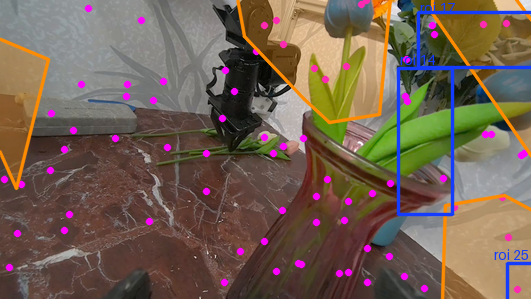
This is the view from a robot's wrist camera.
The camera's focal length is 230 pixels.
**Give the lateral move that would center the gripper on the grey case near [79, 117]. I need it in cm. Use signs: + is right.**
-30.9

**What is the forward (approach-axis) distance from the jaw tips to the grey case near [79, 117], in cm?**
32.2

